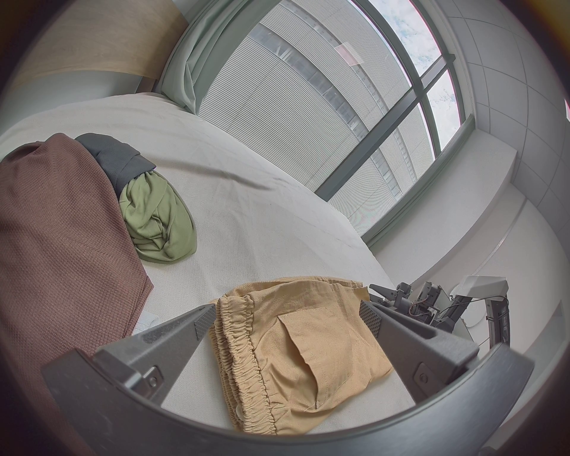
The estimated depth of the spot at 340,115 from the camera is one hundred five centimetres.
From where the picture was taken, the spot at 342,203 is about one hundred fifty-eight centimetres away.
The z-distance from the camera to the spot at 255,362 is eleven centimetres.
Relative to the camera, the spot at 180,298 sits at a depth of fourteen centimetres.
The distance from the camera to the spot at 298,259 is thirty-six centimetres.
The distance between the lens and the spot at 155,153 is twenty-five centimetres.
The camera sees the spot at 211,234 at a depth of twenty-four centimetres.
